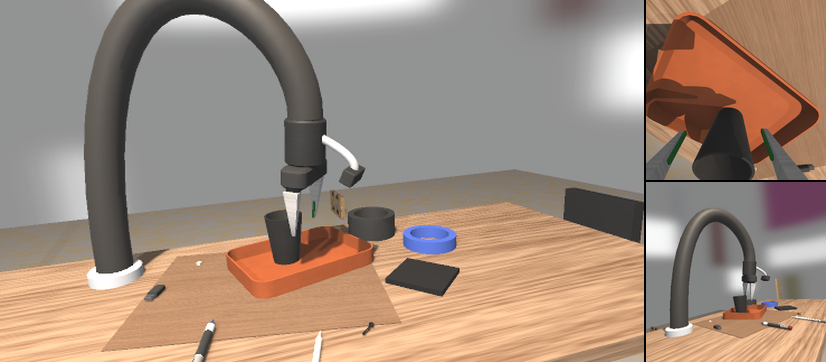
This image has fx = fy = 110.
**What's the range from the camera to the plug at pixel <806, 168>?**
10.1 inches

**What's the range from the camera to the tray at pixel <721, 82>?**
6.7 inches

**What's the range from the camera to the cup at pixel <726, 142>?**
4.6 inches

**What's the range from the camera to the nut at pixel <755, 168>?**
10.6 inches

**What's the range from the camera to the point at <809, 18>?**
5.2 inches

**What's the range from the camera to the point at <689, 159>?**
10.7 inches

